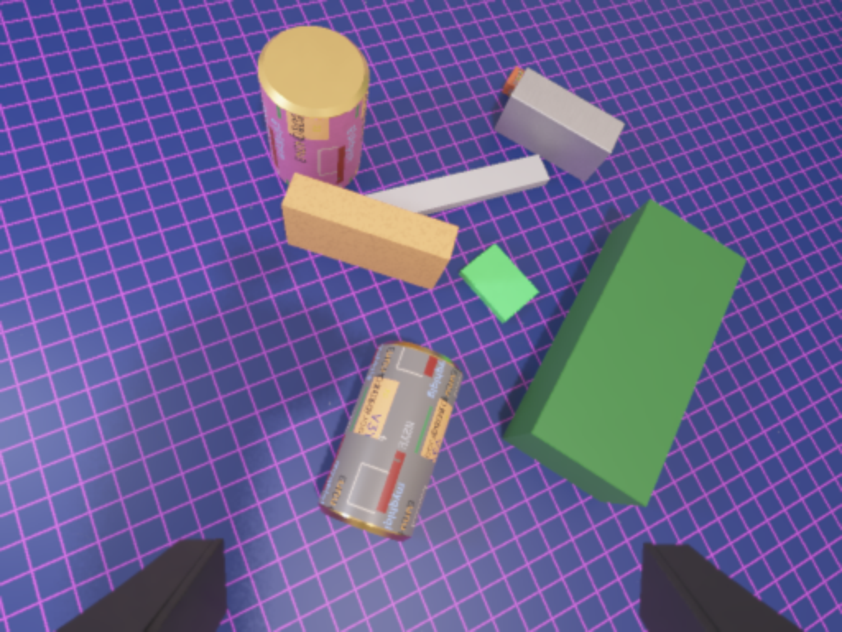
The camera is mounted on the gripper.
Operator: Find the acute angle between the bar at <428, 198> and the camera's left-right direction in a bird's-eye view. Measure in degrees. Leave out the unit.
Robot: 20
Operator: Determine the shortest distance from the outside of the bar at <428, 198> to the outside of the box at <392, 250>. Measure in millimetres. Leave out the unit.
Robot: 5
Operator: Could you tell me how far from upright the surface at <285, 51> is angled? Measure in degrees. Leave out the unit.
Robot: 90
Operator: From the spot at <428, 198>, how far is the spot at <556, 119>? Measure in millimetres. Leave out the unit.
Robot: 128
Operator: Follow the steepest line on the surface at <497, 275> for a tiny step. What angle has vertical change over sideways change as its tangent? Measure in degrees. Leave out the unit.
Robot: 0
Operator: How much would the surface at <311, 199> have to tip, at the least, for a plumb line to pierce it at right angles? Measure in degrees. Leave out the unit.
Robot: 0
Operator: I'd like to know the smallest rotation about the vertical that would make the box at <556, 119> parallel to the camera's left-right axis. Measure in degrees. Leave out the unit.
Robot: 28
